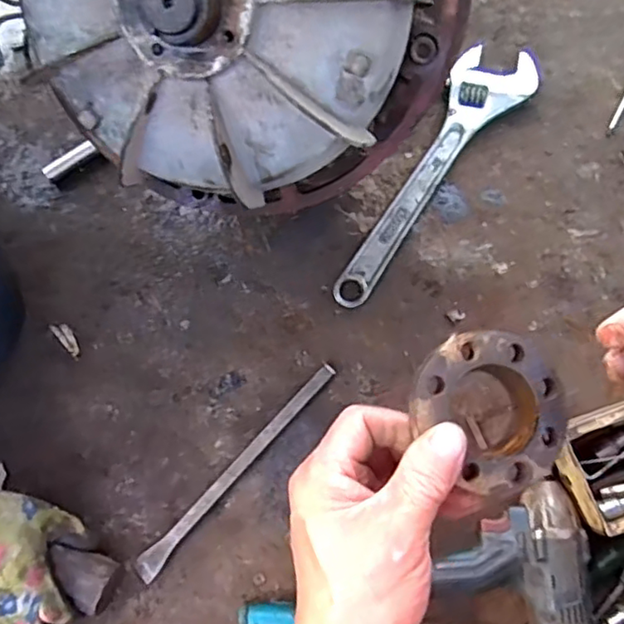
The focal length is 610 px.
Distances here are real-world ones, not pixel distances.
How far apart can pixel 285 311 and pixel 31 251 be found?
1.009 ft

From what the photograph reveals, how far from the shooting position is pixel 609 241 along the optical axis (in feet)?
2.246

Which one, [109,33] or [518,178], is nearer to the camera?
[109,33]

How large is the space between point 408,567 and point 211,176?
0.285 metres

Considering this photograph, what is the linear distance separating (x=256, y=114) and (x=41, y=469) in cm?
46.4

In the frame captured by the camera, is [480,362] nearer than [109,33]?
Yes

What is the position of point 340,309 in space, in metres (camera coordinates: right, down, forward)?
(0.032, -0.003, 0.676)

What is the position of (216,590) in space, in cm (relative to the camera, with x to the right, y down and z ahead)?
(-9.6, 27.8, 60.7)

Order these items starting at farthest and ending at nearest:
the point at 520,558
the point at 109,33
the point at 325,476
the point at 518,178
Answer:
the point at 518,178 → the point at 520,558 → the point at 109,33 → the point at 325,476

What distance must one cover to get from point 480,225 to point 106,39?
1.496 ft

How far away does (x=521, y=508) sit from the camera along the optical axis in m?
0.579

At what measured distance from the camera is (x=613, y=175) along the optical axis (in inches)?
27.88

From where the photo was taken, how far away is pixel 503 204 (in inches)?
27.61

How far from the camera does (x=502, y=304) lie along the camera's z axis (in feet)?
2.192

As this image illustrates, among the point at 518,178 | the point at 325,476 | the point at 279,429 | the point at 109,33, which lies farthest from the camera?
the point at 518,178

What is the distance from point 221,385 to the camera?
66.2cm

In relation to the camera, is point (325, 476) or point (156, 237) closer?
point (325, 476)

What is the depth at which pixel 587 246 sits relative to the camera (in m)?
0.683

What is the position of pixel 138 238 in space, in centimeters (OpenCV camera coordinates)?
(-20.3, -8.6, 71.2)

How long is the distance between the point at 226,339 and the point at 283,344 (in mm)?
63

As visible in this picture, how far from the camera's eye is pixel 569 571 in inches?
21.51

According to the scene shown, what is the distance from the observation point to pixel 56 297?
0.698 meters

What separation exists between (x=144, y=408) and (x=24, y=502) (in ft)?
0.482
